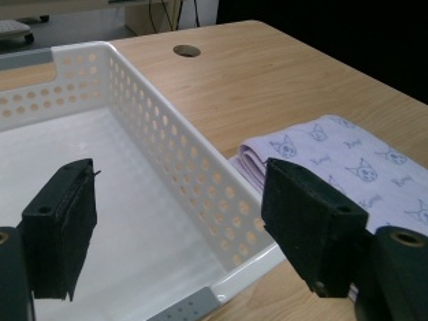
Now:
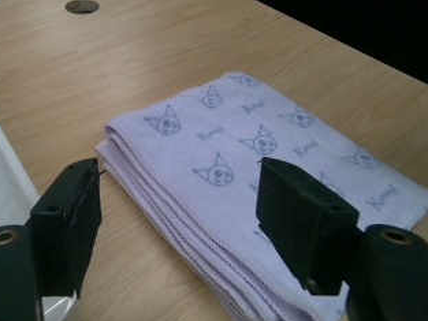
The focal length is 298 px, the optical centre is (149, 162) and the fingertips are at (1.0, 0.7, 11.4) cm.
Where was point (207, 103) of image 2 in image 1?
[315, 136]
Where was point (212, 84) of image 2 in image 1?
[316, 122]
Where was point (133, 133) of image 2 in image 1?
[264, 152]
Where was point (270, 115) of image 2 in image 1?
[367, 151]
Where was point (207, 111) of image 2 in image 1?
[316, 143]
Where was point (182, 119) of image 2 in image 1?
[297, 147]
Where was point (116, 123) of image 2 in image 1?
[251, 143]
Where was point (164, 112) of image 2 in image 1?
[284, 140]
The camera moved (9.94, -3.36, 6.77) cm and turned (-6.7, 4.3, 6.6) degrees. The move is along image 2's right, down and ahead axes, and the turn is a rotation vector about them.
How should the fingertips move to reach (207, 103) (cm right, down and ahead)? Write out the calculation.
In image 1: (315, 136)
Lens distortion: small
Corrected for the turn = (315, 136) rotated by (6.7, -4.3, -6.6) degrees = (284, 85)
Disparity in x = 284 - 207 = 77 px
Pixels from centre = 284 - 149 = 135 px
Depth = (focal length * move right - pixels from centre * move ahead) / disparity = (298 * 9.94 - 135 * 6.77) / 77 = (2962.12 - 913.95) / 77 = 2048.17 / 77 = 26.6 cm
Right of the camera = (x - centre x) * depth / focal length = (207 - 149) * 26.6 / 298 = 5.2 cm
Down from the camera = (y - centre y) * depth / focal length = (103 - 162) * 26.6 / 298 = -5.3 cm
Offset = (right, down, depth) - fingertips = (5.2, -5.3, 26.6) - (1.0, 0.7, 11.4) = (4.2, -6.0, 15.2) cm
If I closed now, would that point be between the fingertips? no
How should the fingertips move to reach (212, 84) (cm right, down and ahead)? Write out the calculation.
In image 1: (316, 122)
Lens distortion: small
Corrected for the turn = (316, 122) rotated by (6.7, -4.3, -6.6) degrees = (284, 70)
Disparity in x = 284 - 212 = 72 px
Pixels from centre = 284 - 149 = 135 px
Depth = (focal length * move right - pixels from centre * move ahead) / disparity = (298 * 9.94 - 135 * 6.77) / 72 = (2962.12 - 913.95) / 72 = 2048.17 / 72 = 28.4 cm
Right of the camera ~ 6.1 cm
Down from the camera ~ -7.6 cm
Offset = (right, down, depth) - fingertips = (6.1, -7.6, 28.4) - (1.0, 0.7, 11.4) = (5.1, -8.3, 17.0) cm
If I closed now, would that point be between the fingertips? no
